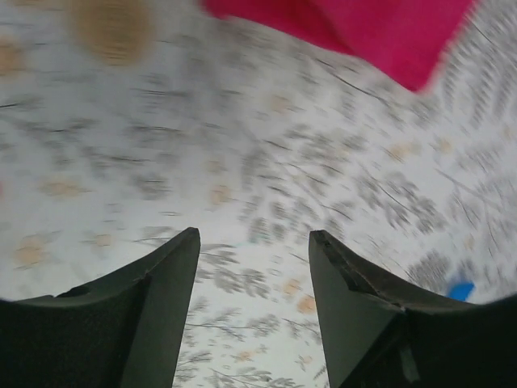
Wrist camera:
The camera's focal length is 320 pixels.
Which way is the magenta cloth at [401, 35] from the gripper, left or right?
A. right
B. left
A.
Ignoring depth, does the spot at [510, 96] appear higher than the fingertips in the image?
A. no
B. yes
B.
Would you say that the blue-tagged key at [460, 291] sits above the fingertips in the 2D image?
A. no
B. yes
A.
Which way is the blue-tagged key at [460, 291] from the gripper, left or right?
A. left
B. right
B.
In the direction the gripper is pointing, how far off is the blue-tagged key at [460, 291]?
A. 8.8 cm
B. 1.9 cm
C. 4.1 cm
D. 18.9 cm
C.
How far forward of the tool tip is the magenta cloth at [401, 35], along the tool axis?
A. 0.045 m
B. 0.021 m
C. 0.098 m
C.
